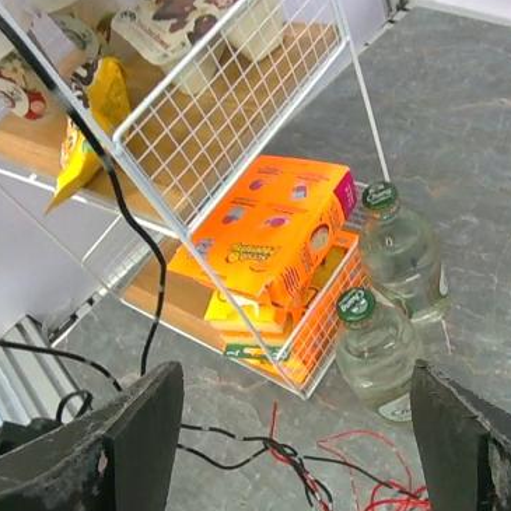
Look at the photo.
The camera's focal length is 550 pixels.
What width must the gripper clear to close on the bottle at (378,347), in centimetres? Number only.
6.0
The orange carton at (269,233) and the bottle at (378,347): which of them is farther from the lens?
orange carton
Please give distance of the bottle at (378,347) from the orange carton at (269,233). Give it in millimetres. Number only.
136
